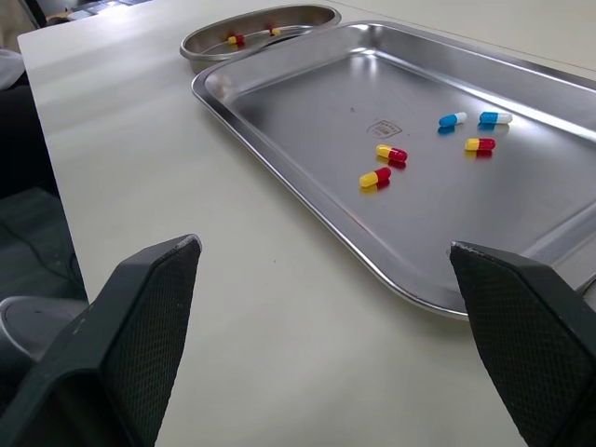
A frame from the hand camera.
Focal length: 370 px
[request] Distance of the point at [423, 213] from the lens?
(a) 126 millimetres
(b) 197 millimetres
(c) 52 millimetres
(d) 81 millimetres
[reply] b
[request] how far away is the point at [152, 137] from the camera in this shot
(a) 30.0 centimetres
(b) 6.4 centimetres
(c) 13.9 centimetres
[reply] a
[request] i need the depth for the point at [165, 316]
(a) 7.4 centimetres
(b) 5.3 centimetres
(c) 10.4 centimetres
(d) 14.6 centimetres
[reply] a
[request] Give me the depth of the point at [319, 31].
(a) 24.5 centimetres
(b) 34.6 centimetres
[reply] b
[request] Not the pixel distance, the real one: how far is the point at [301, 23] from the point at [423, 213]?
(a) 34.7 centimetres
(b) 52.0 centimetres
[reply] a
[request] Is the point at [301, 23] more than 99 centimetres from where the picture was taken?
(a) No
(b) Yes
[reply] a
